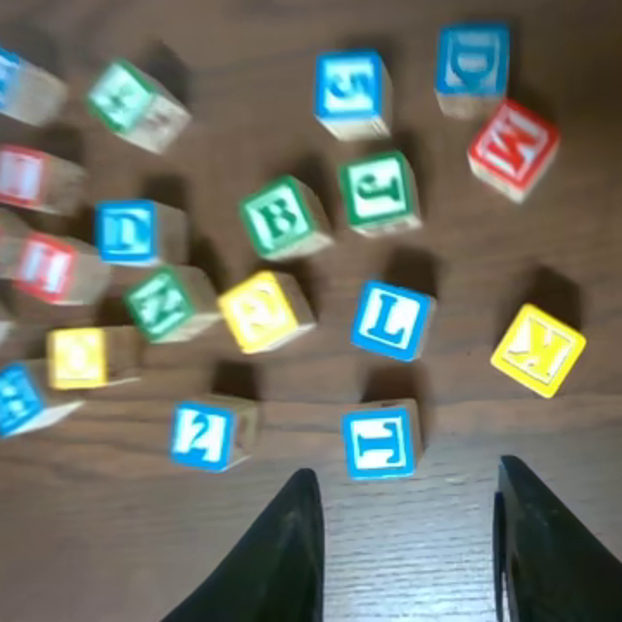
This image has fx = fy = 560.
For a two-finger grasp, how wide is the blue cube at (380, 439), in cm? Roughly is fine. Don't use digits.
Three centimetres.
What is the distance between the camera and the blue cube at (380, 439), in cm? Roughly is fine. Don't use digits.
Twenty-five centimetres.
